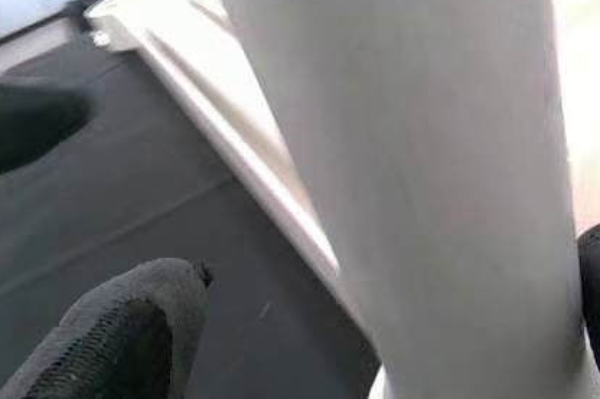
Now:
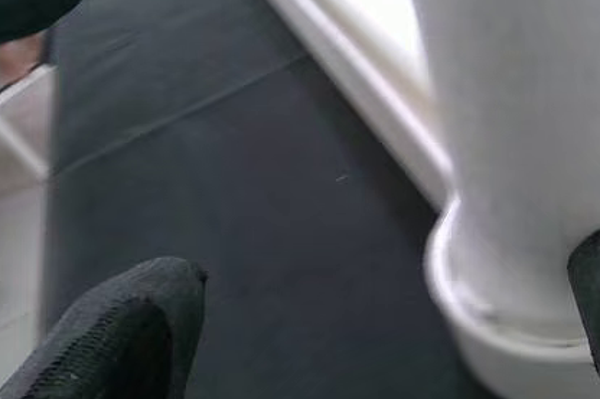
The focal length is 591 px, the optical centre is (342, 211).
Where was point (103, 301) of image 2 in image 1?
on the gripper
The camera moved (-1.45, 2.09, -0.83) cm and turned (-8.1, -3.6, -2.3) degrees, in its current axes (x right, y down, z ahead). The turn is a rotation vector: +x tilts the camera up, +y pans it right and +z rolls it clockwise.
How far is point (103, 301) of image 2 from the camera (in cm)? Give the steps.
In image 1: it moves with the camera, so can't triangulate
Depth by eye ≈ 7.5 cm
